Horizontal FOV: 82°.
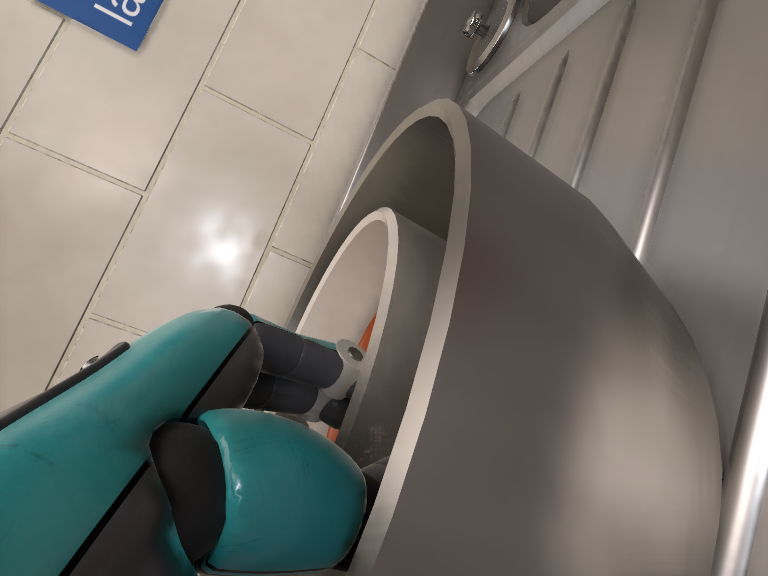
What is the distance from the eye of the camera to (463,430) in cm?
6.0

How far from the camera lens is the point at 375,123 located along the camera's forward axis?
389 millimetres

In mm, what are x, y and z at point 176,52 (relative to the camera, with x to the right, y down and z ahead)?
(-167, -189, 357)

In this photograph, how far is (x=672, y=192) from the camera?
143mm

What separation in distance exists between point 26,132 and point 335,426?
356 mm

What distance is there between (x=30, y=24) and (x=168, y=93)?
100 millimetres

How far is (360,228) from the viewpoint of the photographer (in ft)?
0.604

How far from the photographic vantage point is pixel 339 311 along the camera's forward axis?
0.737 feet

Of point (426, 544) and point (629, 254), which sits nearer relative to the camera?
point (426, 544)

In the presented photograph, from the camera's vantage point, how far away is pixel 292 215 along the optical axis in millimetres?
379

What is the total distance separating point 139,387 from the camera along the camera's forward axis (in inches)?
2.21

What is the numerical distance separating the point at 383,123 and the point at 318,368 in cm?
33.5

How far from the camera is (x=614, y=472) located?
7.1 centimetres

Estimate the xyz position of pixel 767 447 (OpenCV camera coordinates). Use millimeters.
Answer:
(79, 33, 92)

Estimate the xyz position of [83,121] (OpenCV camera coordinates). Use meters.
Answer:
(-0.226, -0.125, 0.334)

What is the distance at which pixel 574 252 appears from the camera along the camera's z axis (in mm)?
84

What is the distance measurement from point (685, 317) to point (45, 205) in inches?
15.47

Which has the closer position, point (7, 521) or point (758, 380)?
point (7, 521)

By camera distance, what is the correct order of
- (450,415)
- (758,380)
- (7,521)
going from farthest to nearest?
(758,380) → (450,415) → (7,521)

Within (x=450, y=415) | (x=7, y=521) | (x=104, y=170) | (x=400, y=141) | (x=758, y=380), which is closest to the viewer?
(x=7, y=521)

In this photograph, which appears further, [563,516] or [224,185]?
[224,185]

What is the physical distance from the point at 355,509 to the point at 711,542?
3.08 inches

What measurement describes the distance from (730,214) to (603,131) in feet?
0.275
